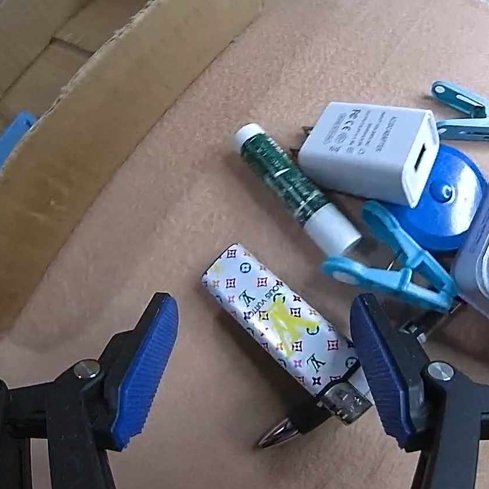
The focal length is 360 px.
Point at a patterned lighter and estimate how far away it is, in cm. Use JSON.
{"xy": [278, 318], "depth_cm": 12.1}
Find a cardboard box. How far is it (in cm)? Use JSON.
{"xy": [133, 32], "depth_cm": 12.5}
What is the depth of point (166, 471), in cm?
11.8
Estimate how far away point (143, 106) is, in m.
0.16
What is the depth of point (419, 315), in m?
0.13
